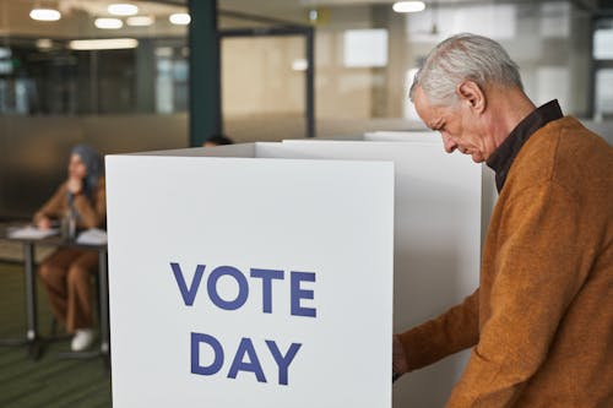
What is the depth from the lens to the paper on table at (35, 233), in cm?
508.2
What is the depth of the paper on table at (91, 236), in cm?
482.8
